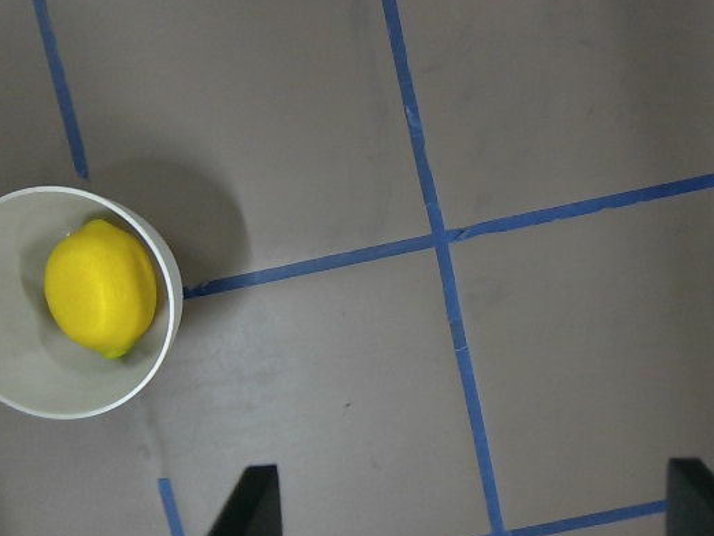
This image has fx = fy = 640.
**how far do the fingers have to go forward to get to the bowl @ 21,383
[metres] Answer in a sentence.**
Measured along the approach axis, the fingertips are short of the bowl @ 21,383 by 0.262m.

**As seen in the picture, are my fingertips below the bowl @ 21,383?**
Yes.

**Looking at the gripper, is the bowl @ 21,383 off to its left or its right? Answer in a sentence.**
Compared with the jaws, the bowl @ 21,383 is off to the left.

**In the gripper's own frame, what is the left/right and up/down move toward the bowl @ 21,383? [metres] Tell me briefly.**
Shift 0.284m left and 0.064m down.

